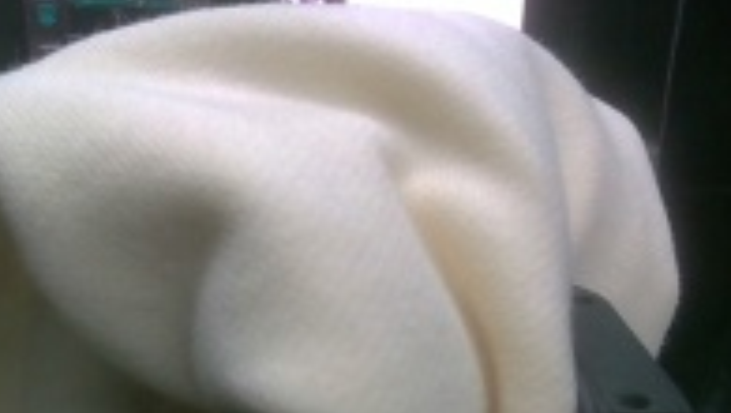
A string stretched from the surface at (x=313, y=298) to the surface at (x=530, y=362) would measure 2.3 centimetres.
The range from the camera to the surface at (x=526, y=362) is 7.9 centimetres.
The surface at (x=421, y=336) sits 7.4 centimetres from the camera.
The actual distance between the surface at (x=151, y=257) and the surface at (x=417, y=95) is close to 3.2 centimetres.
